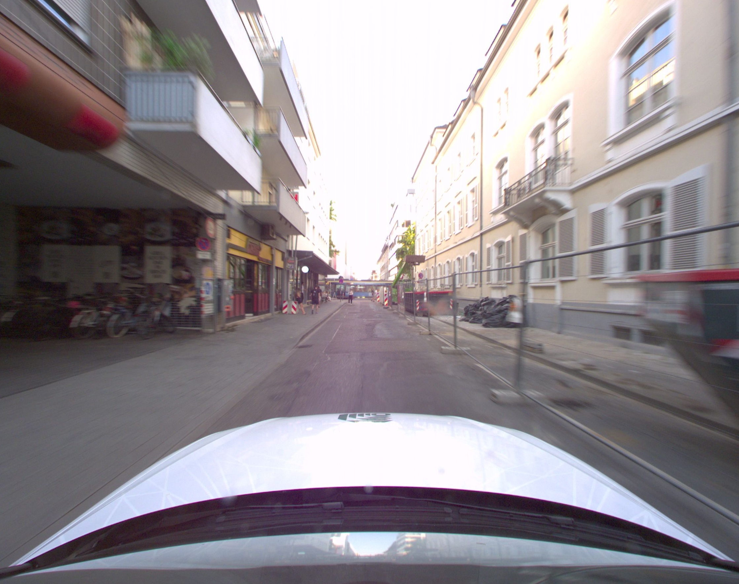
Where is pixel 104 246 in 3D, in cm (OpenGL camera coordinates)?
(-863, 147, -1018)

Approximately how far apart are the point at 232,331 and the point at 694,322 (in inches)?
427

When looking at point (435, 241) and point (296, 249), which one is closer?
point (296, 249)

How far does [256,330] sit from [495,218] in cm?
1318

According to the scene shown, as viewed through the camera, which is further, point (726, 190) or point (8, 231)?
point (8, 231)

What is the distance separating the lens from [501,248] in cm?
1698

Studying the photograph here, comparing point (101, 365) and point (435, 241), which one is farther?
point (435, 241)

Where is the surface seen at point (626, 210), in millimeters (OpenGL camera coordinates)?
(7003, 2201, -8979)

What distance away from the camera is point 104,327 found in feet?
26.8

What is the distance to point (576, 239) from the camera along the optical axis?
1057 cm

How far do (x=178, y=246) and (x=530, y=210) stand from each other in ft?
43.6

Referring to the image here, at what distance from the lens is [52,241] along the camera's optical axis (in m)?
10.2

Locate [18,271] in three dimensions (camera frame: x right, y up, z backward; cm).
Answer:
(-1154, 66, -1018)

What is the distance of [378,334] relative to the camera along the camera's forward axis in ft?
36.5

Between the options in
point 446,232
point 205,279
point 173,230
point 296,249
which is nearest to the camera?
point 205,279

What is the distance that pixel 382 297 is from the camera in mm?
34377

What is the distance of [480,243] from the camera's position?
62.5ft

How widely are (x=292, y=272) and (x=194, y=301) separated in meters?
11.2

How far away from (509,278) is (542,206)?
3685 mm

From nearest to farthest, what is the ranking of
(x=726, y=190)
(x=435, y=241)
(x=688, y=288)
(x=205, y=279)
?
(x=688, y=288) < (x=726, y=190) < (x=205, y=279) < (x=435, y=241)

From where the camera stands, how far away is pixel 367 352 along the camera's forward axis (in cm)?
808

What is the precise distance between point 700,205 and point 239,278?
13.4 m

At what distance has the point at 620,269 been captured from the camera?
29.7 feet
